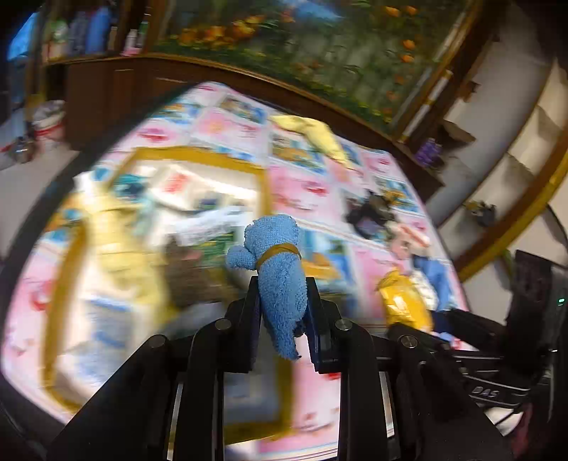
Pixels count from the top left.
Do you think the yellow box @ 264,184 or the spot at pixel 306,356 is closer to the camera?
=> Should be the spot at pixel 306,356.
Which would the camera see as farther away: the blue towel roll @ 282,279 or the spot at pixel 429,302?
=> The spot at pixel 429,302 is further.
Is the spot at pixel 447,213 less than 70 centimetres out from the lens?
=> No.
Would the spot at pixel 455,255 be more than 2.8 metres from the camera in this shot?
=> No.
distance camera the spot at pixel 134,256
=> It's about 14.5 centimetres away.
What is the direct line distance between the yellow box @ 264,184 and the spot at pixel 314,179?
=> My estimate is 16.9 centimetres.
